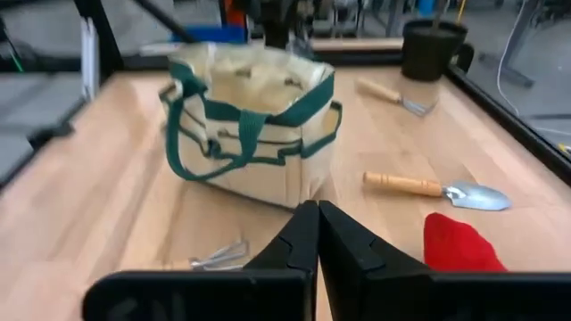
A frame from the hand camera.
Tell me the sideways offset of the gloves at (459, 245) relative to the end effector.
right: 13.7 centimeters

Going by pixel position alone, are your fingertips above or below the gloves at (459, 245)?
above

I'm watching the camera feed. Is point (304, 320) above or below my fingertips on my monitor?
below

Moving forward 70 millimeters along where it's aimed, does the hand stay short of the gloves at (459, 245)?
yes

